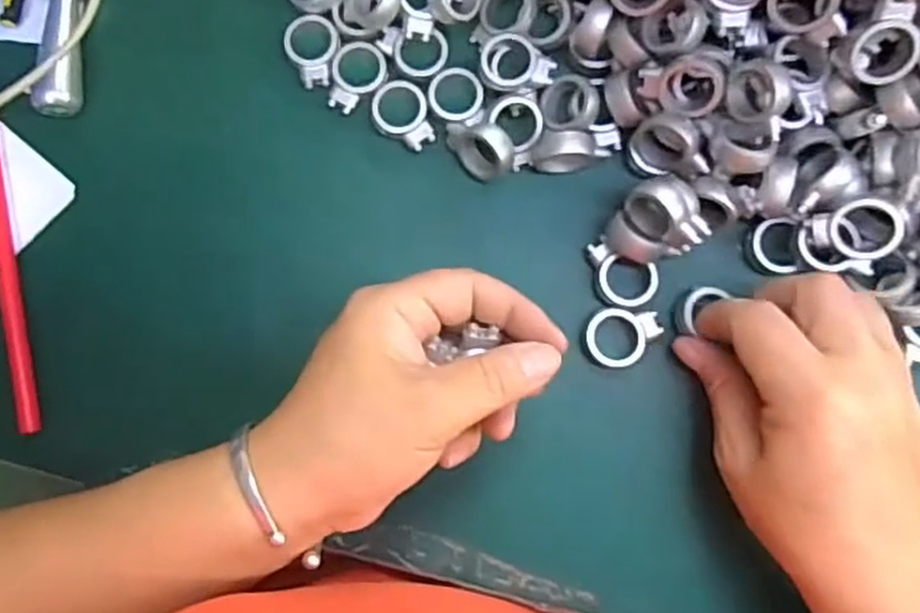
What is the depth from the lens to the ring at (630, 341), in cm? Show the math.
Edges: (583, 332), (663, 332)
Physical size across the view ≈ 3.6 cm
Apparent size = 663 − 583 = 80 px
Focal length ≈ 740 px
Depth = focal length × physical size ÷ apparent size = 740 × 3.6 ÷ 80 = 33.3 cm
